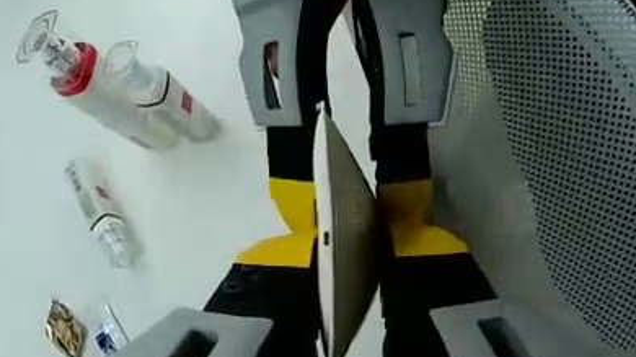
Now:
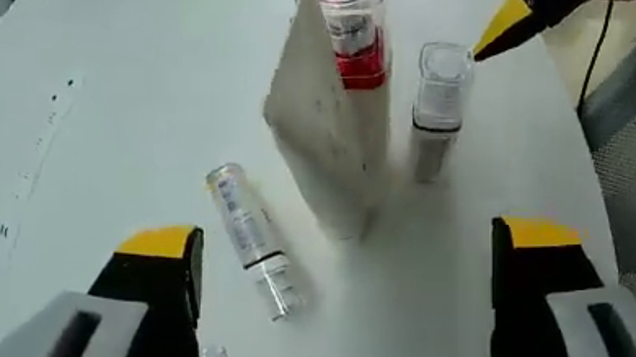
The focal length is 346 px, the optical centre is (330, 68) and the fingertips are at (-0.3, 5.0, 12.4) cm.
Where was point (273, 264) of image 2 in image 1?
[103, 225]
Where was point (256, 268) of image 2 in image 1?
[96, 229]
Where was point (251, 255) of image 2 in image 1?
[92, 220]
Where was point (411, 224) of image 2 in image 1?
[198, 165]
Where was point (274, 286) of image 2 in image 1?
[106, 239]
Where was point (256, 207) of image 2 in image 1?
[92, 184]
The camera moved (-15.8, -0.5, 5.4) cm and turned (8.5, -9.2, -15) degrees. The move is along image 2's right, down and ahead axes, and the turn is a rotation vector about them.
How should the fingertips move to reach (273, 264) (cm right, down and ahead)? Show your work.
Match in image 1: (103, 225)
Lens distortion: too large to triangulate
Estimated depth: about 19.3 cm
Right of the camera: about -3.7 cm
Down from the camera: about 12.6 cm
Offset = (right, down, depth) - fingertips = (-3.7, 12.6, 19.3) - (-0.3, 5.0, 12.4) = (-3.4, 7.6, 6.9) cm
Would closing now pinch that exact spot? no
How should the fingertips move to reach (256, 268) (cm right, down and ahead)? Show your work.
Match in image 1: (96, 229)
Lens distortion: too large to triangulate
Estimated depth: about 19.2 cm
Right of the camera: about -4.8 cm
Down from the camera: about 12.9 cm
Offset = (right, down, depth) - fingertips = (-4.8, 12.9, 19.2) - (-0.3, 5.0, 12.4) = (-4.5, 7.9, 6.8) cm
Would closing now pinch that exact spot? no
